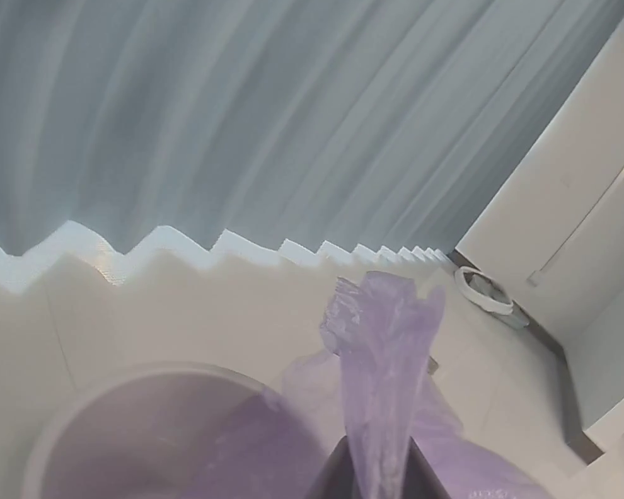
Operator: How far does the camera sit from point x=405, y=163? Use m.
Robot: About 1.02 m
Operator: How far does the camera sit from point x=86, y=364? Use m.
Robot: About 0.47 m
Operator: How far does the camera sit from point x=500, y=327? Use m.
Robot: About 1.51 m
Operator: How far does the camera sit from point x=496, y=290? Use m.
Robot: About 1.78 m
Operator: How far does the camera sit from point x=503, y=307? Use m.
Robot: About 1.58 m
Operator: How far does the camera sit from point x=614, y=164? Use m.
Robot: About 1.44 m
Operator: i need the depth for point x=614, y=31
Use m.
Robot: About 1.30 m
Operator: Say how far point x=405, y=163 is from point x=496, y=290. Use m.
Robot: About 1.24 m
